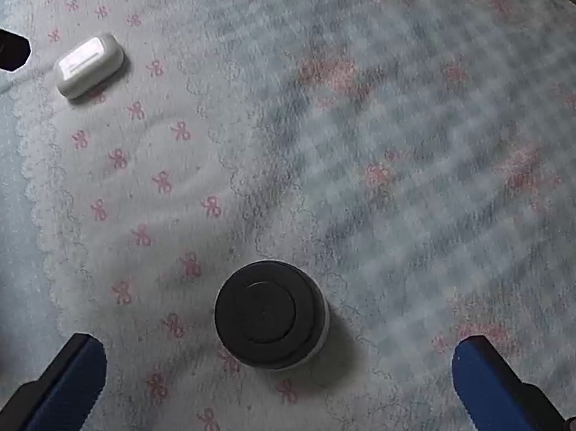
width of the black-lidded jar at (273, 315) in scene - 0.053m
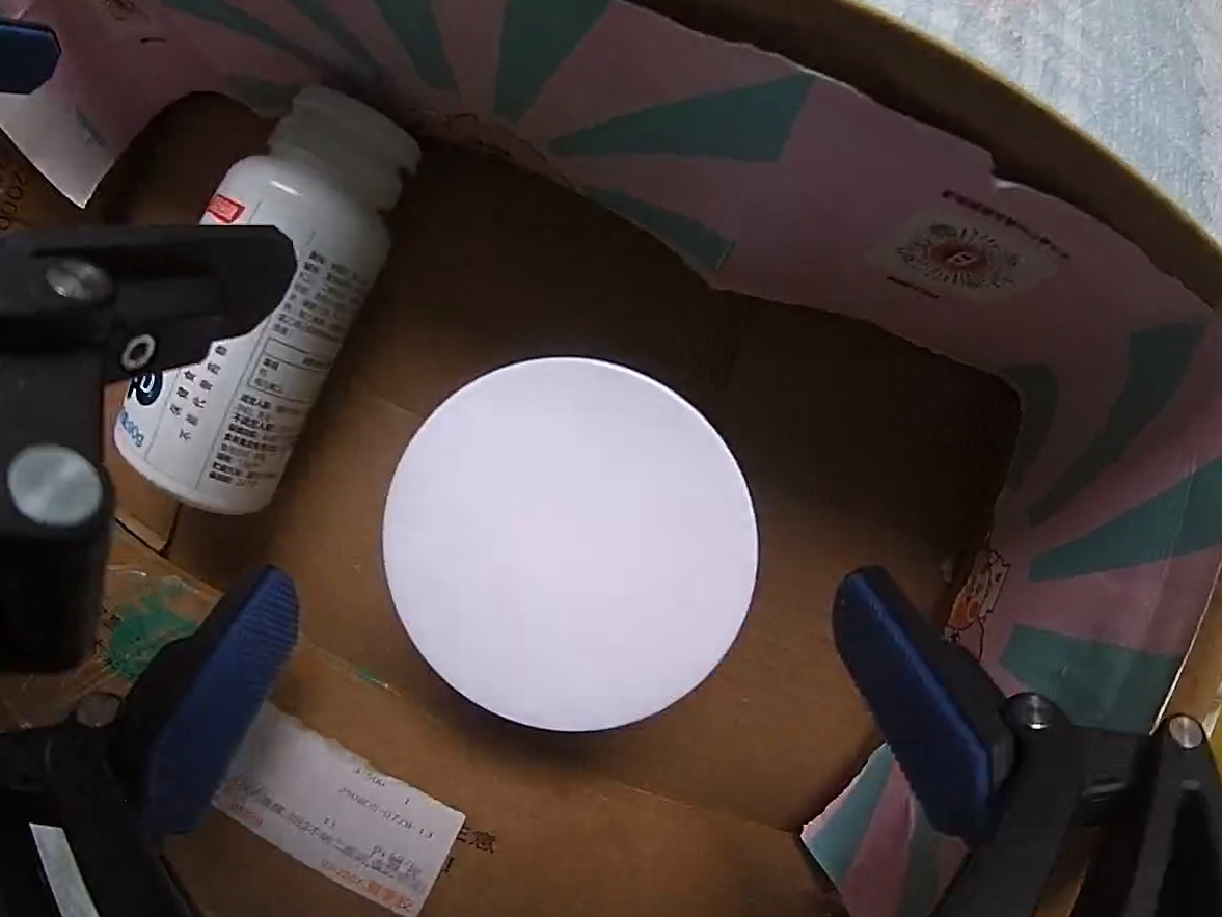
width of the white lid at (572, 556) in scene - 0.067m
